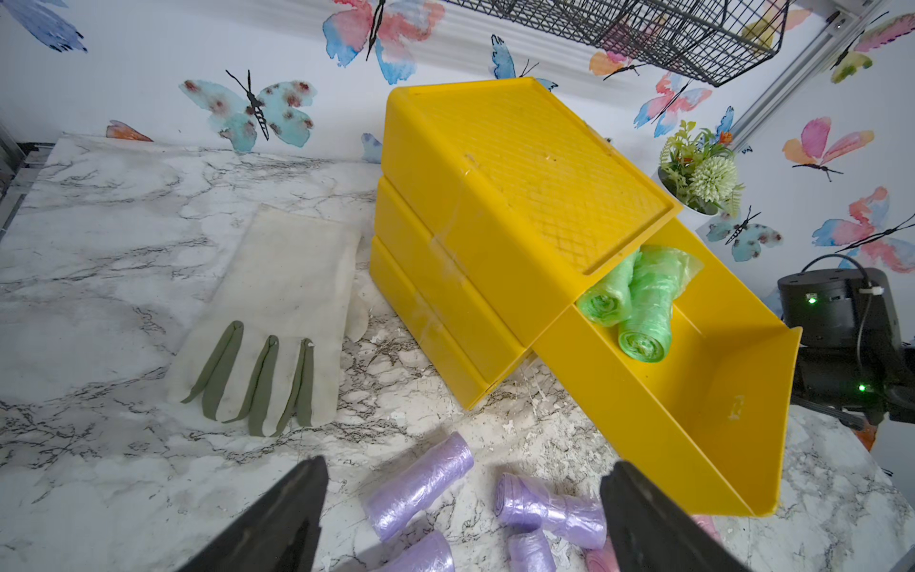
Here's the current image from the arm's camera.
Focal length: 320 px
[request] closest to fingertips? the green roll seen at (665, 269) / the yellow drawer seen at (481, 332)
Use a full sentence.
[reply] Between the green roll seen at (665, 269) and the yellow drawer seen at (481, 332), the closer to the fingers is the yellow drawer.
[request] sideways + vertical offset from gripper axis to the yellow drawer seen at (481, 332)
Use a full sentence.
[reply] It's 0.016 m to the right and 0.063 m down in the gripper's frame.
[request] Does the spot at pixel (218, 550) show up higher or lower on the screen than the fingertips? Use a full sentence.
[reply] The spot at pixel (218, 550) is lower in the shot.
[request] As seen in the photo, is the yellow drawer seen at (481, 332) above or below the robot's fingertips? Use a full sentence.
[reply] The yellow drawer seen at (481, 332) appears above the robot's fingertips in the photo.
